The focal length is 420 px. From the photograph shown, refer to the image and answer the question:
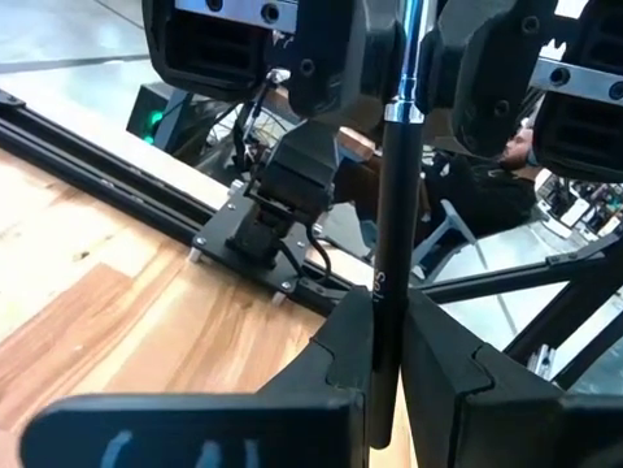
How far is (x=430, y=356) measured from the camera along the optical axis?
0.233 feet

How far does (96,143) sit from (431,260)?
1.43 metres

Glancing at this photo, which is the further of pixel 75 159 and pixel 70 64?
pixel 70 64

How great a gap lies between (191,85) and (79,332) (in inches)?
10.30

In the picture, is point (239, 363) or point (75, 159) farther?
point (75, 159)

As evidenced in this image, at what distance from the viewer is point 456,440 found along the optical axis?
0.06 metres

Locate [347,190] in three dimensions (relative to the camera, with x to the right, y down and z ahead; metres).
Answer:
(0.131, -0.155, 1.510)

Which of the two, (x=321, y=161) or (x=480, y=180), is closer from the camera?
(x=321, y=161)

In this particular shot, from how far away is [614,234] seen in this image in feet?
1.40

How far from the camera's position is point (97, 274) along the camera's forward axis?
1.321 ft

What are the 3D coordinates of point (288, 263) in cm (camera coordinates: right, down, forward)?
(-2.6, 3.6, 52.0)

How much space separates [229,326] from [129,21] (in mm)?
4411

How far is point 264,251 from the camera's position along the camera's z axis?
49.1 centimetres

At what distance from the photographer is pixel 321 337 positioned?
7.6cm

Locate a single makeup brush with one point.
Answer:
[391, 195]

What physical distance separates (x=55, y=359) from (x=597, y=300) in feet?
1.73

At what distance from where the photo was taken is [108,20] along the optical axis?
3.76m

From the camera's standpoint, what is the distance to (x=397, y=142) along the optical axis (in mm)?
84
